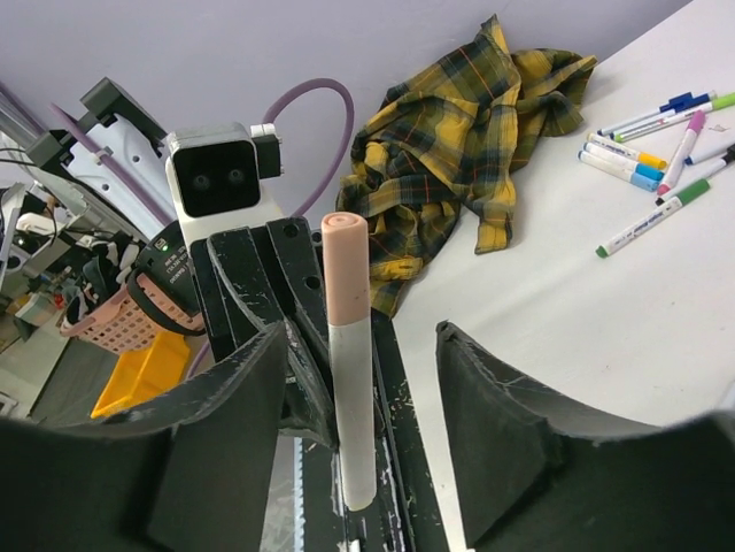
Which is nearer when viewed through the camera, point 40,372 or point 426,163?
point 426,163

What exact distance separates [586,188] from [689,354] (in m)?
0.25

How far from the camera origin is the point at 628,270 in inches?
17.39

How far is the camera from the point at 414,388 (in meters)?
0.51

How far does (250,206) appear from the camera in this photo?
25.1 centimetres

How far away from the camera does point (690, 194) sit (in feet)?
1.46

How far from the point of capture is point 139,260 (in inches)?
11.41

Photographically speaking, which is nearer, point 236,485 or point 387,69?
point 236,485

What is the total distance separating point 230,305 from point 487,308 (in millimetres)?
366

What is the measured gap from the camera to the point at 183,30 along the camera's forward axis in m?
0.64

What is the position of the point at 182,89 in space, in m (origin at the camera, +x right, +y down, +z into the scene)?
(-0.287, -0.291, 0.689)

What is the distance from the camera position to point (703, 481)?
34 millimetres

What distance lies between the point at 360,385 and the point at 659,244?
425 millimetres

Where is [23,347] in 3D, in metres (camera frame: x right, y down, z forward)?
(-3.417, 0.698, 4.408)

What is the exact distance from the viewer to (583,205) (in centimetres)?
52.8

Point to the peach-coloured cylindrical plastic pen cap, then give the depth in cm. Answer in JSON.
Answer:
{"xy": [343, 265], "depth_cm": 11.5}

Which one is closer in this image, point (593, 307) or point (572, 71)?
point (593, 307)

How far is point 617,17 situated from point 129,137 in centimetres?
73.8
